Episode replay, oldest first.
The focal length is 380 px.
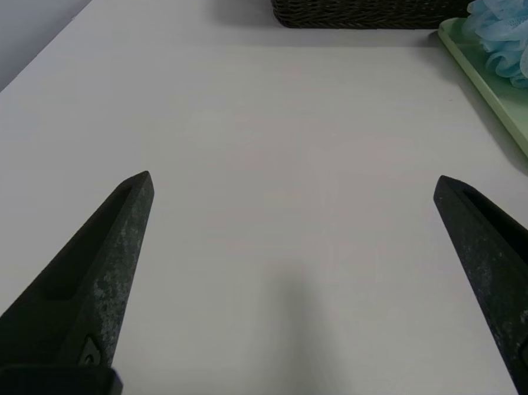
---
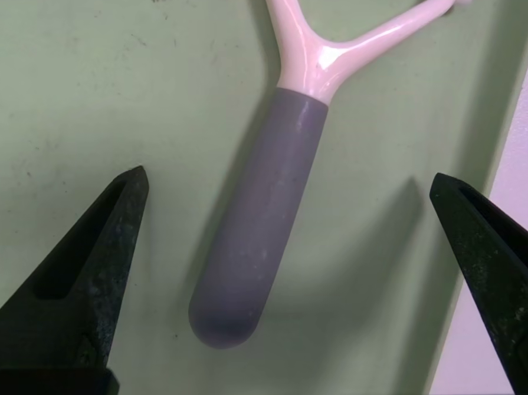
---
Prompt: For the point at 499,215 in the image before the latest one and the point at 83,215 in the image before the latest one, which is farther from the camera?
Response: I think the point at 83,215 in the image before the latest one.

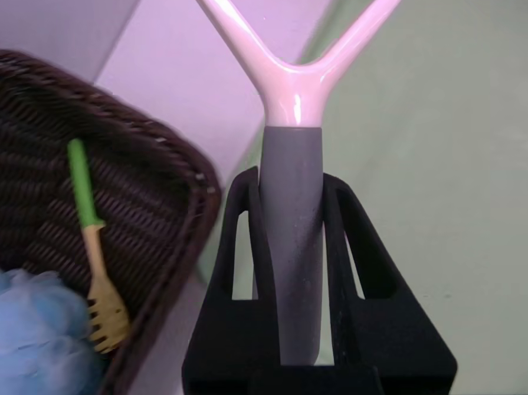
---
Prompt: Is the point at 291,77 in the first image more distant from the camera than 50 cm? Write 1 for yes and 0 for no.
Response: 0

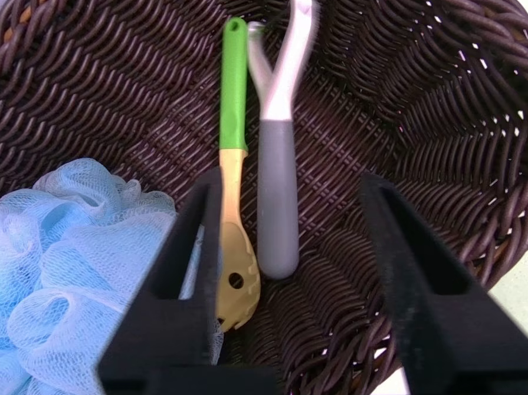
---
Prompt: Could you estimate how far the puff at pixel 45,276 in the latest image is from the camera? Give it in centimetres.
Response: Around 13.5 cm.

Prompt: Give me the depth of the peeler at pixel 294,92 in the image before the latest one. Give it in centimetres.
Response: It's about 10.6 cm away.

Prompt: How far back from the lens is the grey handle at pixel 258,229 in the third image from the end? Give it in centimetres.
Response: 11.6 cm.

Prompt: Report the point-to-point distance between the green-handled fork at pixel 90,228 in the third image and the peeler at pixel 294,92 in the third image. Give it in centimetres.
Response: About 26.1 cm, straight-line.

